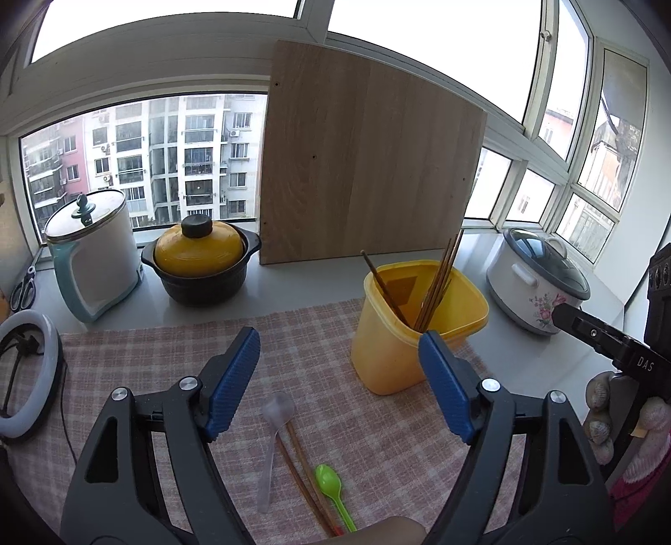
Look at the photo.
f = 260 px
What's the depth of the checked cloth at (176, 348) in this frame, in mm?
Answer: 293
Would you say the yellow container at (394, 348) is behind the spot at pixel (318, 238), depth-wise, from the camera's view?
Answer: no
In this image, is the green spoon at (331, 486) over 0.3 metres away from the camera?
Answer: no
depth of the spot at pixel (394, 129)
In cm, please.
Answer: 44.8
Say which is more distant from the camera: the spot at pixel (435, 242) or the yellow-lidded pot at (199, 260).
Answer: spot at pixel (435, 242)
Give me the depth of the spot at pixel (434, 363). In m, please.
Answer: 0.089
